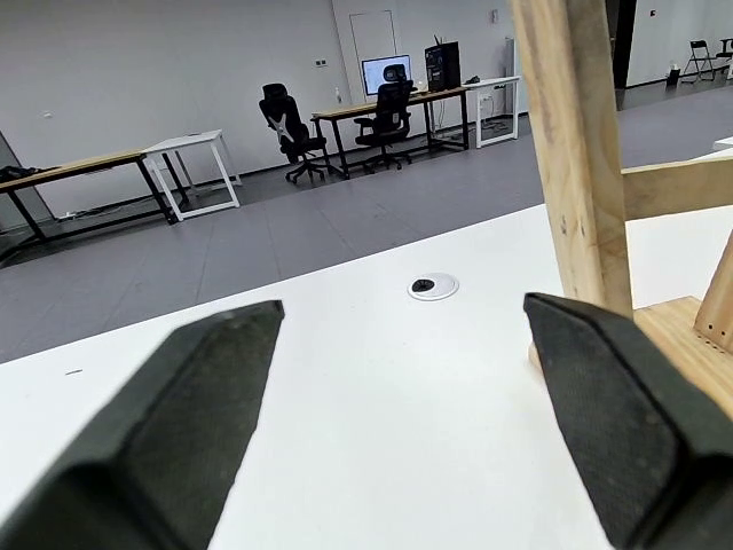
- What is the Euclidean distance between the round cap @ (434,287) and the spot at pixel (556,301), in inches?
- It comes to 13.6 in.
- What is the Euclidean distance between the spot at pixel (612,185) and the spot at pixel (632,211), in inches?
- It comes to 1.4 in.
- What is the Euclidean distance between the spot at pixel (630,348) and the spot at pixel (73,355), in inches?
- It comes to 21.1 in.
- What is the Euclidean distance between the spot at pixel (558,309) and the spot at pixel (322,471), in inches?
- It comes to 8.6 in.
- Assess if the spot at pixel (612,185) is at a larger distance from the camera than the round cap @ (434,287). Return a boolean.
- False
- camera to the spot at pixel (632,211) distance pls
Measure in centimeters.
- About 17.9 cm from the camera.
